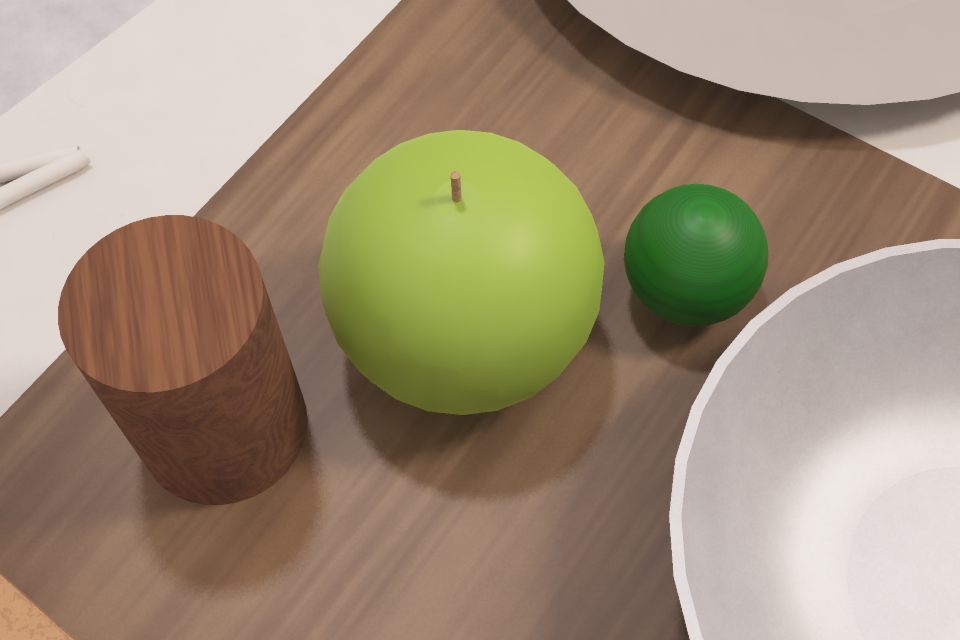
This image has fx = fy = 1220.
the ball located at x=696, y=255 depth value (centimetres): 34.6
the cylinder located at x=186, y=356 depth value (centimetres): 29.3
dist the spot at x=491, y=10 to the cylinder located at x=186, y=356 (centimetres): 20.9
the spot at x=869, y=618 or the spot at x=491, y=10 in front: spot at x=869, y=618
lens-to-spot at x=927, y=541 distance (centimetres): 34.1
